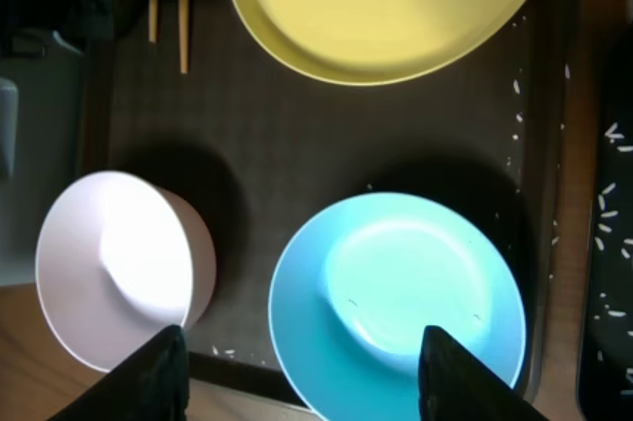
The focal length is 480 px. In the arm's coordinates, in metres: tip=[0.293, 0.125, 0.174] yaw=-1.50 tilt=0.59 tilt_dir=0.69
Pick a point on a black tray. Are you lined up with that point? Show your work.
Black tray: at (264, 142)
Going straight down, the gripper lands at: (417, 270)
Offset right in the image: about -0.094 m
Offset up in the image: about 0.075 m
Image right, in the arm's axes = (cos(yaw), sin(yaw)) = (cos(-1.50), sin(-1.50)) = (0.071, -0.997)
Image up, in the arm's axes = (-sin(yaw), cos(yaw)) = (0.997, 0.071)
Move = offset right * image right + offset up * image up = -0.094 * (0.071, -0.997) + 0.075 * (0.997, 0.071) = (0.068, 0.099) m
New position = tip + move = (0.293, 0.125) + (0.068, 0.099) = (0.361, 0.224) m
Length of the move = sqrt(0.068^2 + 0.099^2) = 0.120 m
Lined up (within 0.02 m)? 0.120 >= 0.02, so no
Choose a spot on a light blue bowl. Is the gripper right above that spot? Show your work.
Light blue bowl: at (392, 268)
Going straight down, the gripper lands at: (417, 270)
Offset right in the image: about -0.014 m
Offset up in the image: about 0.000 m
Image right, in the arm's axes = (cos(yaw), sin(yaw)) = (cos(-1.50), sin(-1.50)) = (0.071, -0.997)
Image up, in the arm's axes = (-sin(yaw), cos(yaw)) = (0.997, 0.071)
Move = offset right * image right + offset up * image up = -0.014 * (0.071, -0.997) + 0.000 * (0.997, 0.071) = (-0.001, 0.014) m
New position = tip + move = (0.293, 0.125) + (-0.001, 0.014) = (0.292, 0.139) m
Length of the move = sqrt((-0.001)^2 + 0.014^2) = 0.014 m
Lined up (within 0.02 m)? 0.014 < 0.02, so yes
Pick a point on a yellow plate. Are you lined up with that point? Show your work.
Yellow plate: at (368, 3)
Going straight down, the gripper lands at: (417, 270)
Offset right in the image: about -0.026 m
Offset up in the image: about 0.151 m
Image right, in the arm's axes = (cos(yaw), sin(yaw)) = (cos(-1.50), sin(-1.50)) = (0.071, -0.997)
Image up, in the arm's axes = (-sin(yaw), cos(yaw)) = (0.997, 0.071)
Move = offset right * image right + offset up * image up = -0.026 * (0.071, -0.997) + 0.151 * (0.997, 0.071) = (0.149, 0.037) m
New position = tip + move = (0.293, 0.125) + (0.149, 0.037) = (0.442, 0.162) m
Length of the move = sqrt(0.149^2 + 0.037^2) = 0.154 m
Lined up (within 0.02 m)? 0.154 >= 0.02, so no
